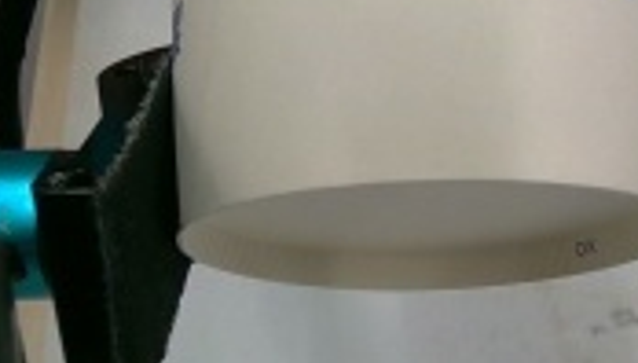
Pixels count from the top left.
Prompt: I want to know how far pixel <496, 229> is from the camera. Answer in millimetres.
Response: Approx. 91 mm

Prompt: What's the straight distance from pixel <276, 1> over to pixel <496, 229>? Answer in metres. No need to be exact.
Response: Approx. 0.04 m

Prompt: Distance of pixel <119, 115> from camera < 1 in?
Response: Nope

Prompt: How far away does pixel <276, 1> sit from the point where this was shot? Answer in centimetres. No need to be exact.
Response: Approx. 8 cm

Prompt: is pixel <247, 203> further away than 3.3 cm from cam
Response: Yep

